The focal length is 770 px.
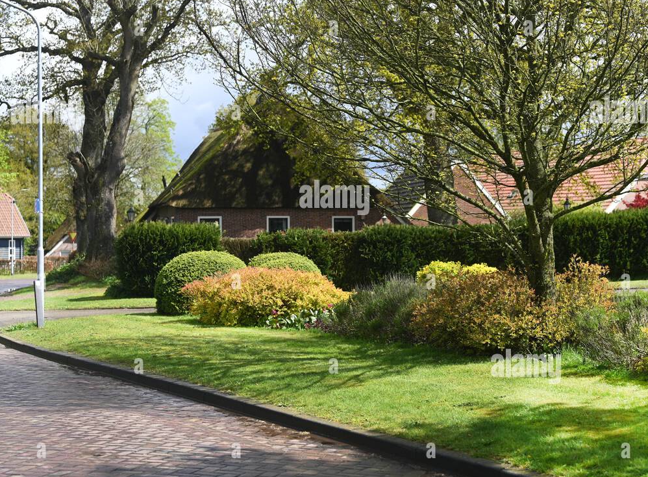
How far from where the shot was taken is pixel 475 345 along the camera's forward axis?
12.0m

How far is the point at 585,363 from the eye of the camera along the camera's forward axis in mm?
10929

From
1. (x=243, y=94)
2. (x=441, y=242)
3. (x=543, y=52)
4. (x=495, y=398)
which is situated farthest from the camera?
(x=441, y=242)

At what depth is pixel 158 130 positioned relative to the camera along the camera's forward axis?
77.0 m

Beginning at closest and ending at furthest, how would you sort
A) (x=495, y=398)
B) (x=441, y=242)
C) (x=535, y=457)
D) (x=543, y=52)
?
1. (x=535, y=457)
2. (x=495, y=398)
3. (x=543, y=52)
4. (x=441, y=242)

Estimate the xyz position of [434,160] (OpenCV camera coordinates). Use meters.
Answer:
(1.86, -1.32, 13.01)

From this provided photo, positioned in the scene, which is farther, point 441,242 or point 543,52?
point 441,242

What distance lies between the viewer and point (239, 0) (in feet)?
39.6

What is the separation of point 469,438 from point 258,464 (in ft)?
6.72

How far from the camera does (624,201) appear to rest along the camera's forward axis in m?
37.8

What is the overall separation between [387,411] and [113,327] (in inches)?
447

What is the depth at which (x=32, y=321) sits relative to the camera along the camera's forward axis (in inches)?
824

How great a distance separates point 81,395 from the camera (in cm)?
1112

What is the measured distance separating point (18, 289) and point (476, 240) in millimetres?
25265

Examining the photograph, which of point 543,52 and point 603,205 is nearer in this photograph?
point 543,52

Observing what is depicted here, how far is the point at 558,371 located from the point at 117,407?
19.5 ft

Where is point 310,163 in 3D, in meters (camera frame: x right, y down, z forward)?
(-0.44, -2.40, 24.70)

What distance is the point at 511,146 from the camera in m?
11.6

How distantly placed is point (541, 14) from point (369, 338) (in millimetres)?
6667

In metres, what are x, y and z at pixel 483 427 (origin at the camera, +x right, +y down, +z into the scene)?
(1.62, 1.92, 7.87)

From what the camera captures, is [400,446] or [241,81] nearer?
[400,446]

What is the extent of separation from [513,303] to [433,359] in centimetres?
154

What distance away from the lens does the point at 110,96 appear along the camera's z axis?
55643 millimetres
